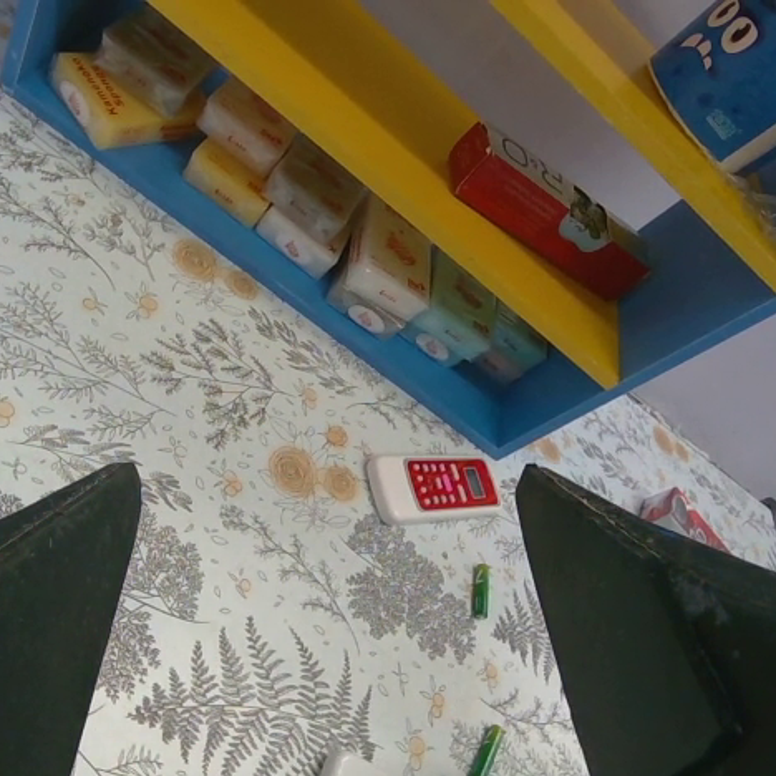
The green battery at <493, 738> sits 44.8 cm from the camera.
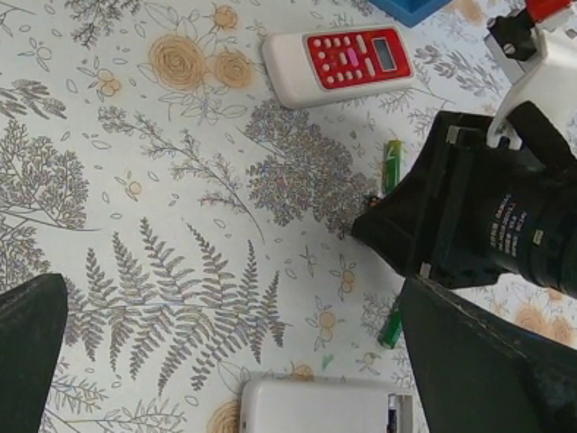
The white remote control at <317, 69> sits 40.9 cm from the camera.
